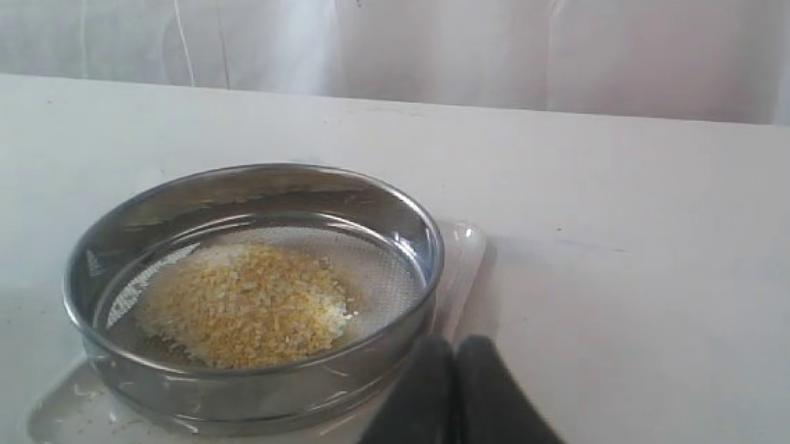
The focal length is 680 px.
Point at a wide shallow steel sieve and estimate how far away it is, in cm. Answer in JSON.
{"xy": [343, 218], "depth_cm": 46.8}
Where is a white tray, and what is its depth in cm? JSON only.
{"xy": [78, 430], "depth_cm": 33.7}
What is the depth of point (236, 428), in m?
0.33
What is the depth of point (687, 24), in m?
0.69
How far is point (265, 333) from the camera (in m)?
0.37
